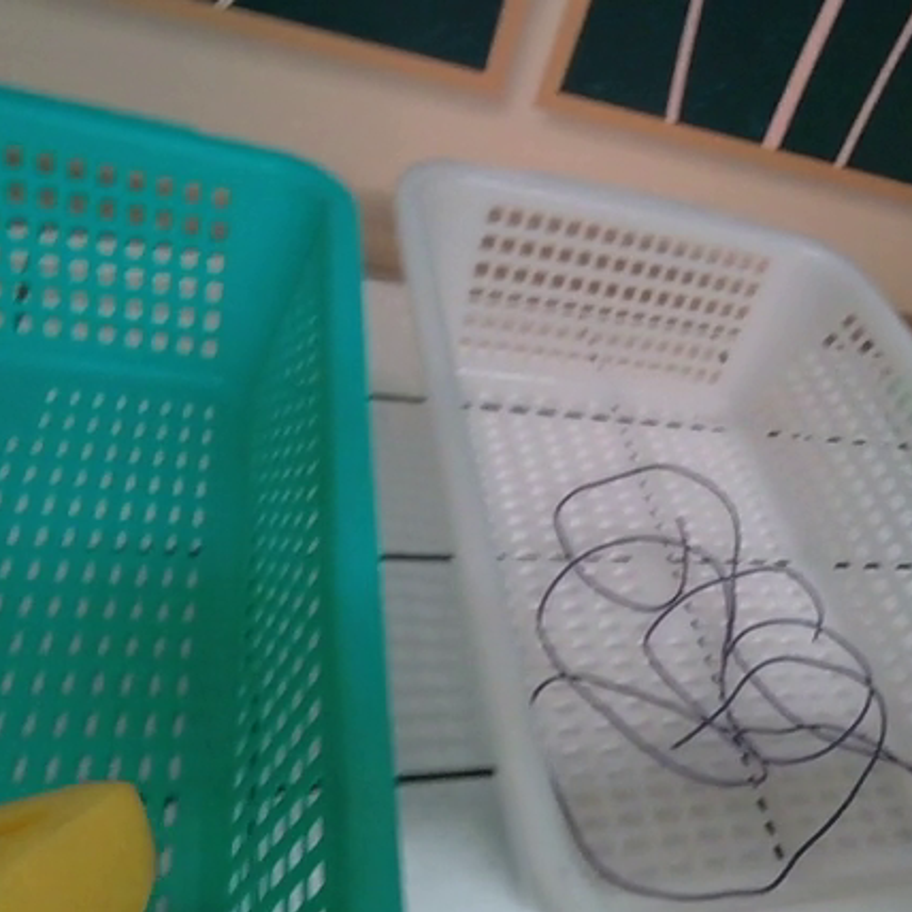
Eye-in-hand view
For a robot that picked up the teal basket located at [126, 587], which way would it carry it to reach the white basket located at [610, 331], left or right in the frame? -> right
The white basket located at [610, 331] is the target. Does the teal basket located at [126, 587] need to go farther from the camera or closer to it to reach it? Answer with one word. -> farther
Which vertical direction in the frame gets the teal basket located at [126, 587] over to the white basket located at [610, 331]? -> up
